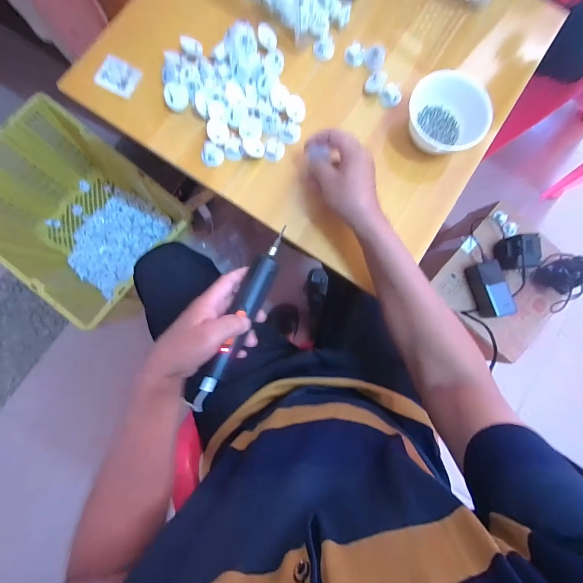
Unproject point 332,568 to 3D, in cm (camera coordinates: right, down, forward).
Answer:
(2.7, 18.2, 19.4)

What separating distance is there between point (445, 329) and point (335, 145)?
0.258 metres

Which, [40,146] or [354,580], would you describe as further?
[40,146]

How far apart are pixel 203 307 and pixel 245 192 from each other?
0.194m

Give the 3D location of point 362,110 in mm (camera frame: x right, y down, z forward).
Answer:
(112, -286, 459)

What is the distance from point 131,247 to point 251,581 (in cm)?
78.7

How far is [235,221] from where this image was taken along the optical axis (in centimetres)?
82.3

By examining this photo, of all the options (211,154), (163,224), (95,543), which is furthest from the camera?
(163,224)

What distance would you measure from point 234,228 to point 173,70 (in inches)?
17.19

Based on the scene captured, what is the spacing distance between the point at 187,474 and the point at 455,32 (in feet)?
2.720

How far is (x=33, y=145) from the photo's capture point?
731 millimetres

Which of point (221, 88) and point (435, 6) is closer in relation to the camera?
point (221, 88)

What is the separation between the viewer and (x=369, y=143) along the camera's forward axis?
0.464 metres

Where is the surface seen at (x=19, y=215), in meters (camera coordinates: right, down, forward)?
(-0.746, -0.209, 0.786)

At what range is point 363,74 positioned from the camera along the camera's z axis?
1.487 feet

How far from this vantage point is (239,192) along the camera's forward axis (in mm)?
425

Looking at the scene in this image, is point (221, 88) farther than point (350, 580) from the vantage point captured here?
Yes

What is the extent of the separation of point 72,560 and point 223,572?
0.189 meters

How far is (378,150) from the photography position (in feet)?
1.520

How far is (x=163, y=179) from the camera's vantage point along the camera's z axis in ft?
2.749

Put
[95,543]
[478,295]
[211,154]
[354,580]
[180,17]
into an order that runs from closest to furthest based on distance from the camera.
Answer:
[354,580], [95,543], [211,154], [180,17], [478,295]

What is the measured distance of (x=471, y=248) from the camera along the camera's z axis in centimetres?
72.2

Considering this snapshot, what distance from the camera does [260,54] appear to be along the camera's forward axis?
17.04 inches
